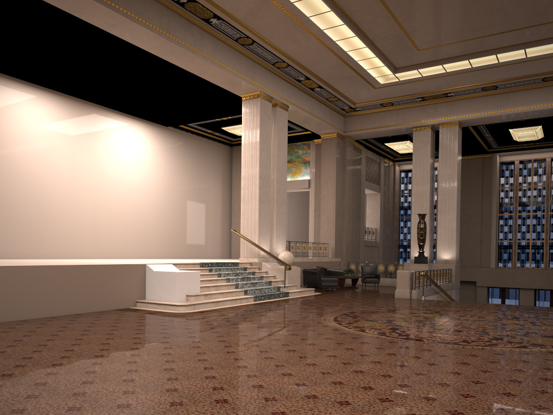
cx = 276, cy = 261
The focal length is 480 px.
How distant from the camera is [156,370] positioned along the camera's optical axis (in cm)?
497

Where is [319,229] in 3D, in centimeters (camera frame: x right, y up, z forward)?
(191, 146, 2118)

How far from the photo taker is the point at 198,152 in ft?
69.1

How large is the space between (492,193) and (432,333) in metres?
18.6

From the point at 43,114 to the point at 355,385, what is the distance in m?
14.3

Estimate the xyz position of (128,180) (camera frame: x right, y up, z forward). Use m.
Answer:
(-5.54, 3.06, 17.78)

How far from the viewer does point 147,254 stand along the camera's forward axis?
18.6 m

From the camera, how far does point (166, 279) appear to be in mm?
10590

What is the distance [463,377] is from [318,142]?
57.5 ft

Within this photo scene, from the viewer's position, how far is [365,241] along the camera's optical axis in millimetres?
23448

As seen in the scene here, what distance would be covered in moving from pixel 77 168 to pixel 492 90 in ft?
48.6

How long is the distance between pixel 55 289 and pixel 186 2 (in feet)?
24.4

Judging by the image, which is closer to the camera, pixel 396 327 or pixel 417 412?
pixel 417 412

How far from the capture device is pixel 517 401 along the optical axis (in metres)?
4.09

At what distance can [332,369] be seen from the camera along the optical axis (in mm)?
5128

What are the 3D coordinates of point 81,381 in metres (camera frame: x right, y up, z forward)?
(-1.86, -1.14, 4.54)

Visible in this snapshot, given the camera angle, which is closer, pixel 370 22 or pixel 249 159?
pixel 370 22

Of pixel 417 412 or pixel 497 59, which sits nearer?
pixel 417 412

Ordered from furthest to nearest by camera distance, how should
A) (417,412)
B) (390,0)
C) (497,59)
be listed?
(497,59) > (390,0) > (417,412)

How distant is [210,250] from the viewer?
71.8ft

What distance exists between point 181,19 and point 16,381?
1028 centimetres

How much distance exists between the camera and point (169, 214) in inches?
773

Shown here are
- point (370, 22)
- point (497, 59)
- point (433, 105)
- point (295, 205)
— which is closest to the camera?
point (370, 22)
